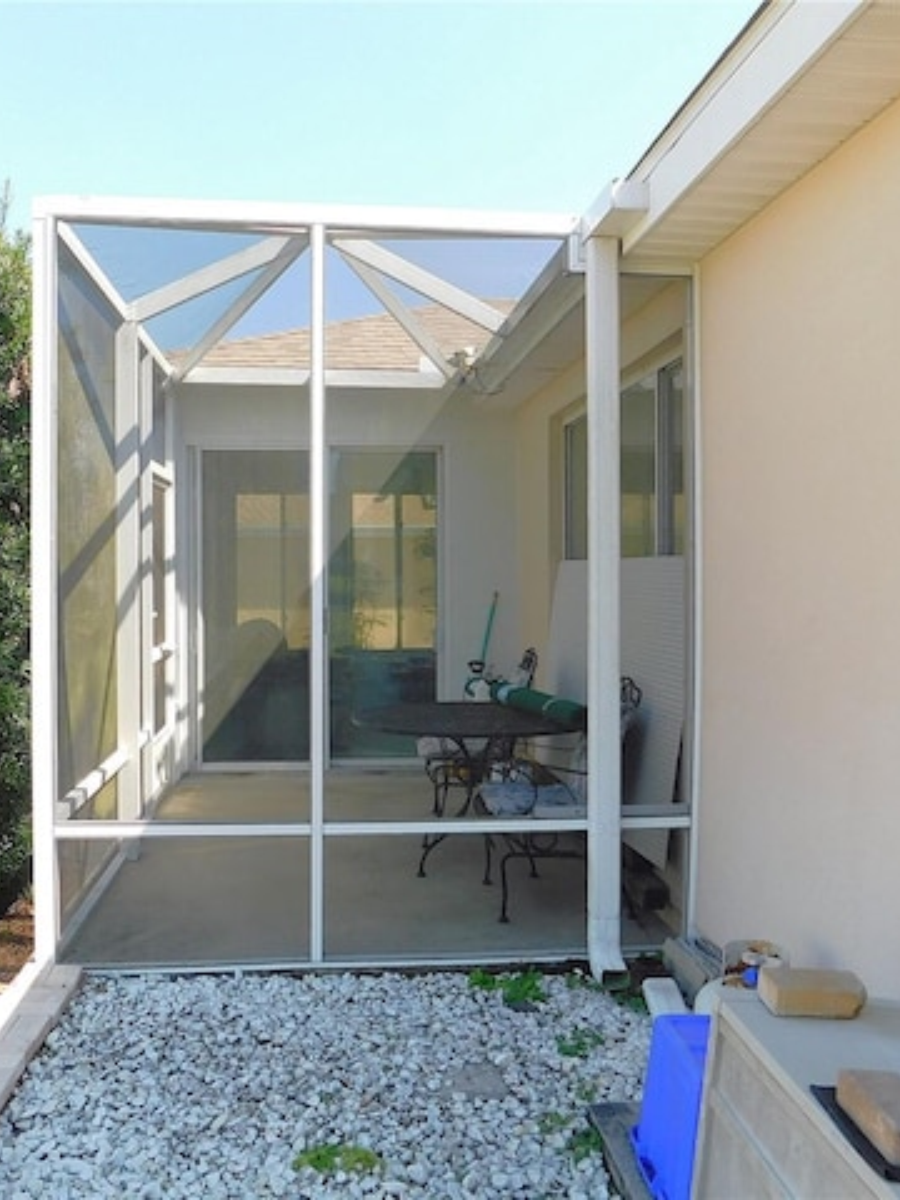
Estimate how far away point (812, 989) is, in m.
1.88
